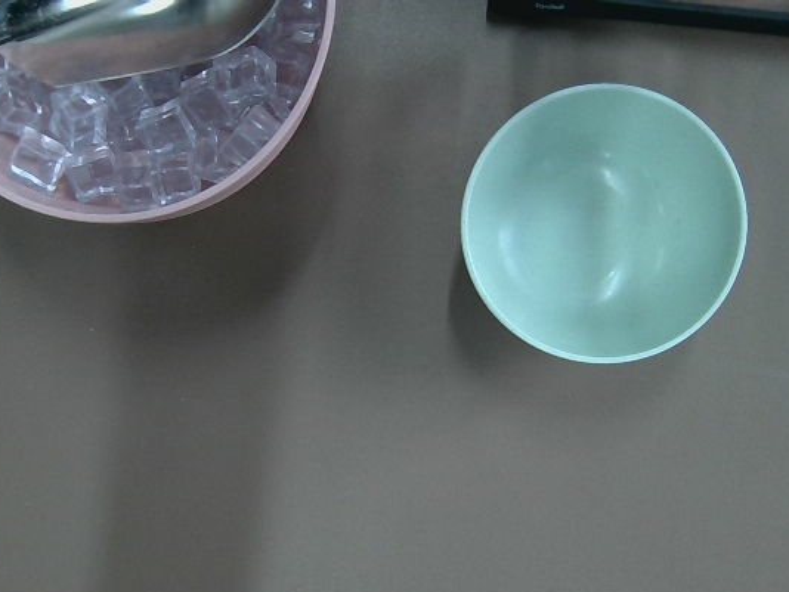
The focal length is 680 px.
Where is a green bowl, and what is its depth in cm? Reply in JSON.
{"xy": [603, 220], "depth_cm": 38.1}
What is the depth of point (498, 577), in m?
0.388
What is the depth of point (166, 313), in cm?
39.7
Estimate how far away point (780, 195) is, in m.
0.384
